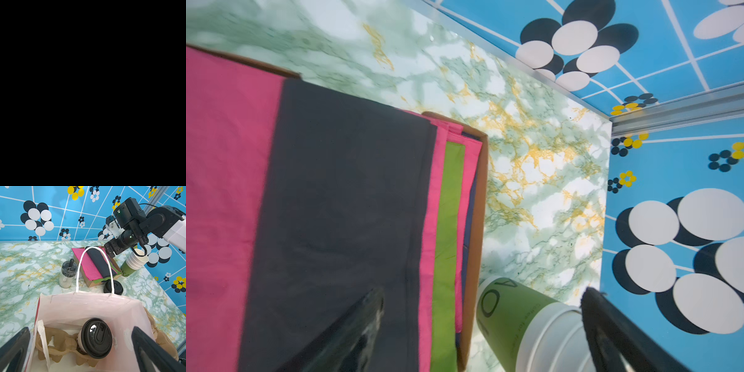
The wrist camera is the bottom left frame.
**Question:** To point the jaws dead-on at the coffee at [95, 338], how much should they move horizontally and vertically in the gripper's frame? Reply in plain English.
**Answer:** 4.3 cm right and 17.4 cm down in the tool frame.

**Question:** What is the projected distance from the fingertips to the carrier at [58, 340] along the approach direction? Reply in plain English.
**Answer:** Approximately 15.1 cm.

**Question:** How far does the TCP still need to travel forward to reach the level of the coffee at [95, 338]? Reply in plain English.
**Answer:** The coffee at [95, 338]: 10.6 cm.

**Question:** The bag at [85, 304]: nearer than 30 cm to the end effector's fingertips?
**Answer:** Yep

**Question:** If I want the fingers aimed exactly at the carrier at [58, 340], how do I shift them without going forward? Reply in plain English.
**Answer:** I'd say 6.8 cm left and 25.4 cm down.

